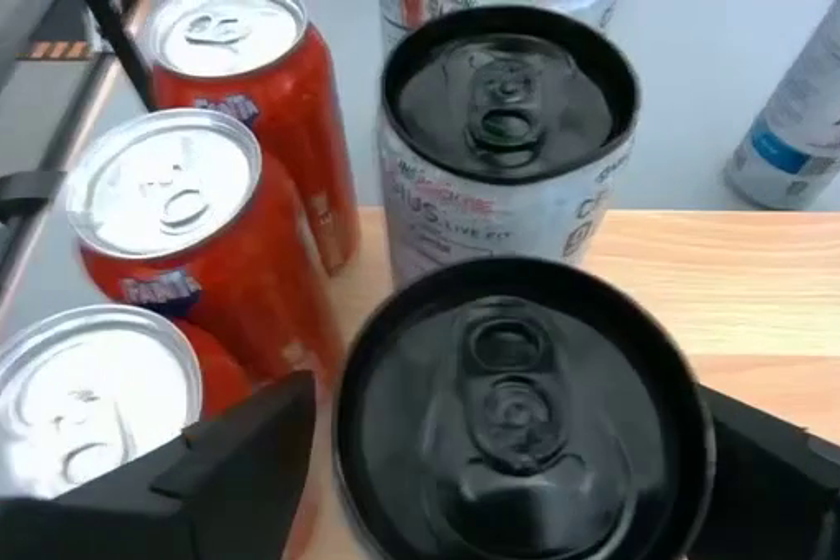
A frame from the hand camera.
**Suppose the image were accidentally flipped left-to-right. On which side of centre would the silver-grey can at pixel <83, 397> then be, left or right?**
Right.

**If you tore the picture into two strips with a vertical tear separating the silver-grey can at pixel <83, 397> from the dark-topped can at pixel <506, 121>, which strip would the dark-topped can at pixel <506, 121> be on, the left or right strip?**
Right.

